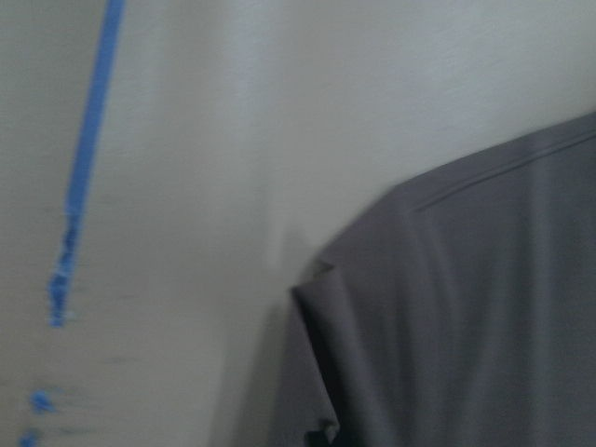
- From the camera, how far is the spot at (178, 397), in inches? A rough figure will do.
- Approx. 9 inches
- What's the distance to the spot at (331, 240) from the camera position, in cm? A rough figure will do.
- Approx. 24 centimetres
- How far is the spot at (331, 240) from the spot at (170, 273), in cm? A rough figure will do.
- Approx. 9 centimetres
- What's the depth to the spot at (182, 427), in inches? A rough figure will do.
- Approx. 9 inches
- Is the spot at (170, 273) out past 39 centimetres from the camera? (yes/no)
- No
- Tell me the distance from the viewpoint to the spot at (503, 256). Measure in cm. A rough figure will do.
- Approx. 25 centimetres
